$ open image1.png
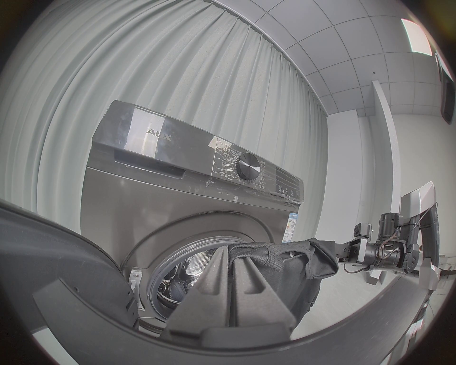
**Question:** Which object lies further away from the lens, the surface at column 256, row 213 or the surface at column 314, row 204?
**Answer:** the surface at column 314, row 204

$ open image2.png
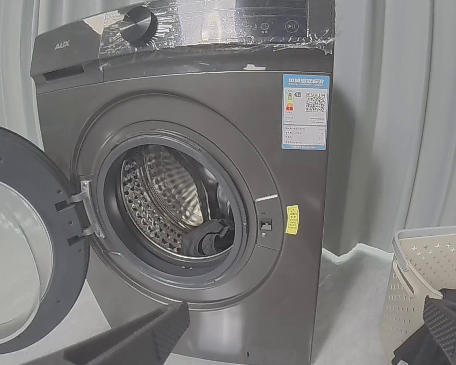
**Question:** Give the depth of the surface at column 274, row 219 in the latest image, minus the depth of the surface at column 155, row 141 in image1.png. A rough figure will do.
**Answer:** 25cm

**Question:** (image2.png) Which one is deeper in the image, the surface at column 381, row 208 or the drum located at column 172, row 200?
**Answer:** the surface at column 381, row 208

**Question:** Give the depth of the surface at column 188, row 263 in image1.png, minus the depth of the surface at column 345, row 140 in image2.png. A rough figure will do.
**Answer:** -32cm

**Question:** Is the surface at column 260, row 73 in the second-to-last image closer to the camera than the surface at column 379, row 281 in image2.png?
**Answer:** no

